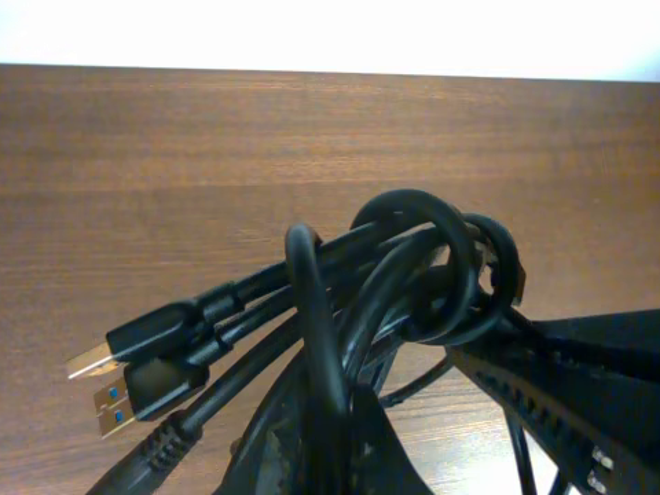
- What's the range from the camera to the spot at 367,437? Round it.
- 3 inches
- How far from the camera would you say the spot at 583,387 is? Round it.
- 5 inches
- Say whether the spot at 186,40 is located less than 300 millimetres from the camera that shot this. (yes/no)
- no
